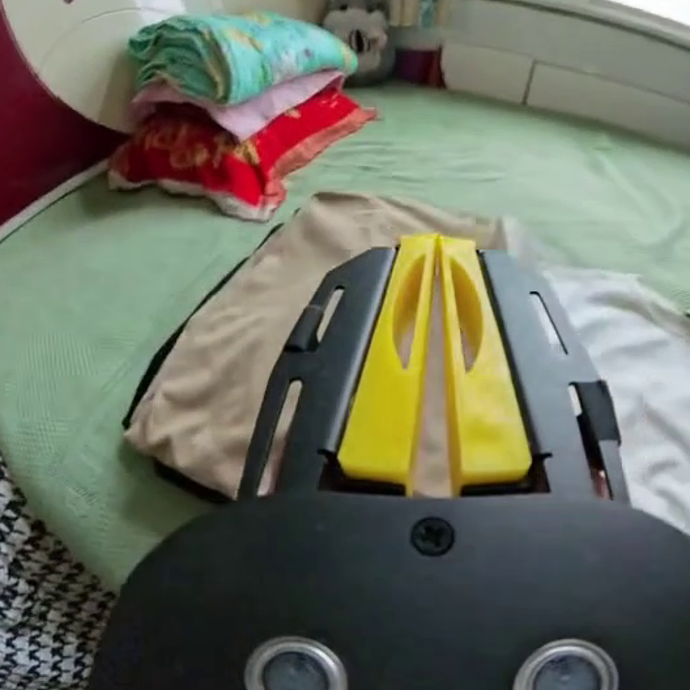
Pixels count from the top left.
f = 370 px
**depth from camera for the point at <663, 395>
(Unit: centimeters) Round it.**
Its depth is about 33 cm.

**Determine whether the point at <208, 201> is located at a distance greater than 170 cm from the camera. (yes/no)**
No.

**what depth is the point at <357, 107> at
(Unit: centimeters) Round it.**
About 98 cm.

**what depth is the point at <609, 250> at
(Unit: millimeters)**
It's about 514 mm away.

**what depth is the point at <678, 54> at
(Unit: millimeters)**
Maybe 741 mm.

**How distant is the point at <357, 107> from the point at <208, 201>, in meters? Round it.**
Around 0.62 m.

